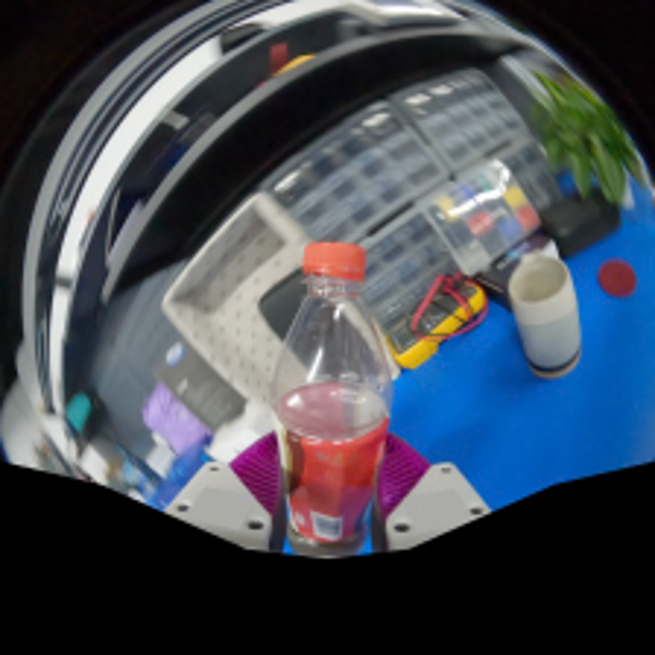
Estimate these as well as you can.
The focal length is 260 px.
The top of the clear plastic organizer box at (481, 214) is 7.4 inches above the table.
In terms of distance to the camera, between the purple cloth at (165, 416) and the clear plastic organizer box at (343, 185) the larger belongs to the purple cloth.
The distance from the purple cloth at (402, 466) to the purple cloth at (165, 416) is 24.2 inches.
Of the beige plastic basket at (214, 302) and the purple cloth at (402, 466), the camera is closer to the purple cloth.
